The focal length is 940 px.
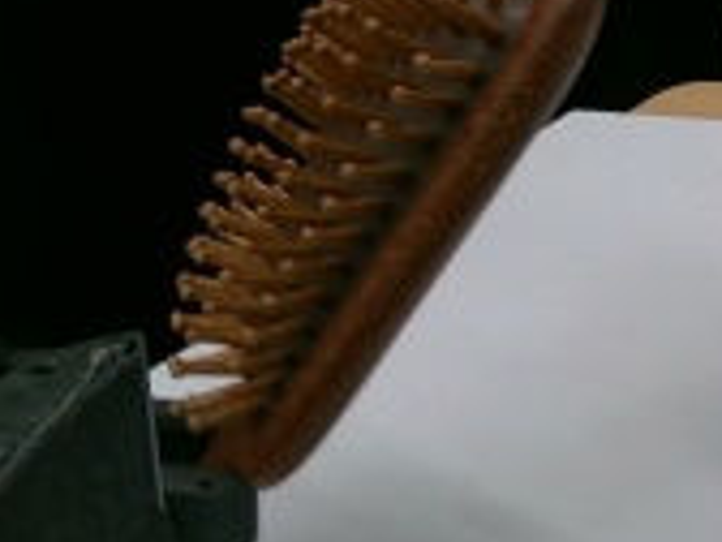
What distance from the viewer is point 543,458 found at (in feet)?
1.035

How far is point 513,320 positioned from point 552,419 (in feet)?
0.264

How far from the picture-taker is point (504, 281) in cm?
44.3

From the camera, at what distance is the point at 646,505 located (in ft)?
0.905

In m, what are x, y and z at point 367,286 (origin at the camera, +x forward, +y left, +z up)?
(0.180, -0.002, -0.003)

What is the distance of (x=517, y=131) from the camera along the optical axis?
16.4cm

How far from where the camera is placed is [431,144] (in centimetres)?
17.2

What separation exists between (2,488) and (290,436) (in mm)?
127

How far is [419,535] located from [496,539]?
30 mm

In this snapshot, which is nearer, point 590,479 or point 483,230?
point 590,479

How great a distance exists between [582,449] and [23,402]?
25.6cm

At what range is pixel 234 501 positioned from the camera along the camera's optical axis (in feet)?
0.722

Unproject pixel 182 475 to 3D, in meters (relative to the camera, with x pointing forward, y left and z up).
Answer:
(0.228, 0.042, -0.049)

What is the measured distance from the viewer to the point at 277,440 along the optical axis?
199mm

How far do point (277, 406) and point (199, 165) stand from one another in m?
1.225

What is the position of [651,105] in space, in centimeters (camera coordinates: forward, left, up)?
(61.2, -19.5, 11.1)

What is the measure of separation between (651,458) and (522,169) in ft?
0.963

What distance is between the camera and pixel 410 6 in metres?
0.180

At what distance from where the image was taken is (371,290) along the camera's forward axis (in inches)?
7.06
